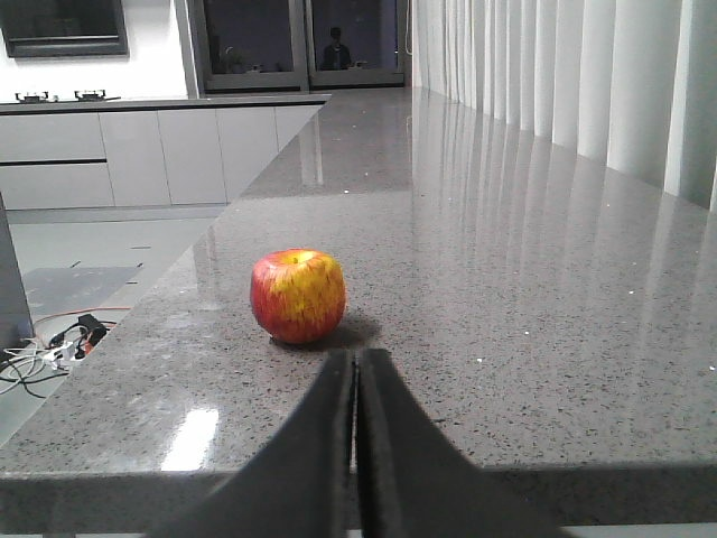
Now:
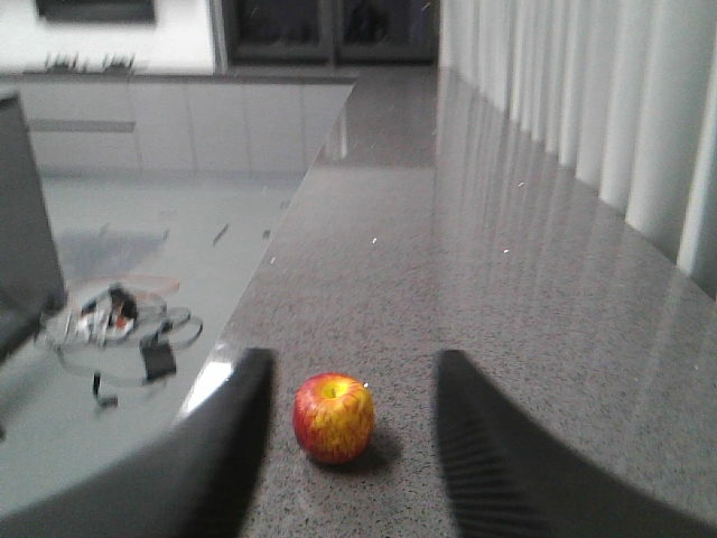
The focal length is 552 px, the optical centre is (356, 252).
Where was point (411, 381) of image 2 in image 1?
[389, 280]
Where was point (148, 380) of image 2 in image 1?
hidden
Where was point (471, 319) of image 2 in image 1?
[452, 236]
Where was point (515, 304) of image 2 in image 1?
[499, 223]
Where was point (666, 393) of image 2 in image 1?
[669, 273]
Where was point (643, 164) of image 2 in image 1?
[619, 99]
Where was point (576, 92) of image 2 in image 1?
[544, 59]
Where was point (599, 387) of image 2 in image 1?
[596, 272]
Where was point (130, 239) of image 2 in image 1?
[104, 269]
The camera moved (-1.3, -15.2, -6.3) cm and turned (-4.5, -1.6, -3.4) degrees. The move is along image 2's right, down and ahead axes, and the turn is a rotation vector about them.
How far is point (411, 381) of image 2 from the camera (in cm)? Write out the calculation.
In image 1: (389, 280)
Lens distortion: small
With the camera's turn undone = (389, 280) rotated by (4.5, 1.6, 3.4) degrees = (404, 239)
Shift in y = 239 − 381 = -142 px
Pixels from centre = 239 − 252 = -13 px
Depth = (focal length × move down − pixels from centre × move ahead) / shift = (552 × (-15.2) − (-13) × (-6.3)) / (-142) = (-8390.4 − 81.9) / (-142) = -8472.3 / (-142) = 59.7 cm
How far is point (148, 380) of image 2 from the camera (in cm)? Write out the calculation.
In image 1: hidden, so can't triangulate
Depth by eye ≈ 196.7 cm
